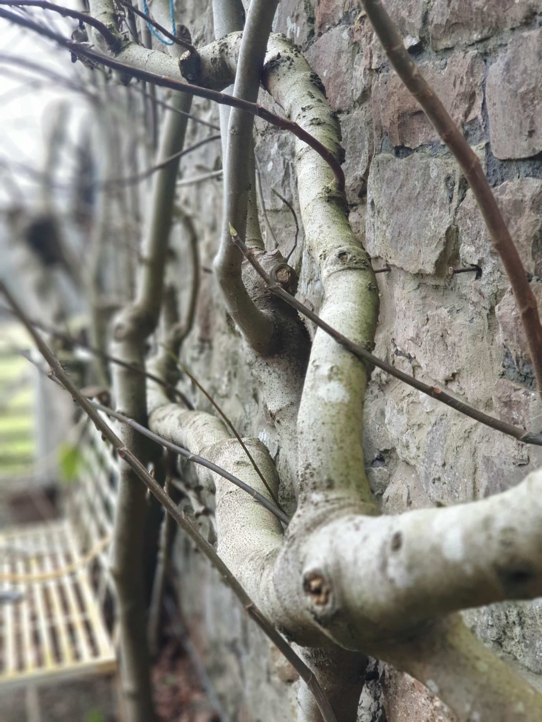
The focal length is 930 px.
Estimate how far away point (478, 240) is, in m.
0.988
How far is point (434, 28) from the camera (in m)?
1.016
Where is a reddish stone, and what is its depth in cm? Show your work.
Location: (409, 111)
Edge pixels: (374, 124), (483, 75)
Size in the image = √((483 - 374)² + (124 - 75)²) = 120 px
Actual size ≈ 13.4 cm
Depth = focal length · actual size / size in the image = 930 · 13.4 / 120 = 103.8 cm
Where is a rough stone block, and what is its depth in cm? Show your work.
Location: (411, 211)
Edge pixels: (410, 156), (414, 271)
Size in the image = √((414 - 410)² + (271 - 156)²) = 115 px
Actual size ≈ 13.3 cm
Depth = focal length · actual size / size in the image = 930 · 13.3 / 115 = 107.6 cm
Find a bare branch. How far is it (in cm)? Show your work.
Location: (229, 424)
Edge pixels: (170, 351), (282, 510)
Size in the image = √((282 - 170)² + (510 - 351)²) = 194 px
Actual size ≈ 25.9 cm
Depth = focal length · actual size / size in the image = 930 · 25.9 / 194 = 124.2 cm
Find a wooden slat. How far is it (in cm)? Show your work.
Location: (56, 599)
Edge pixels: (44, 524), (67, 663)
Size in the image = √((67 - 44)² + (663 - 524)²) = 141 px
Actual size ≈ 33.8 cm
Depth = focal length · actual size / size in the image = 930 · 33.8 / 141 = 222.9 cm
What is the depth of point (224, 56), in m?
1.187
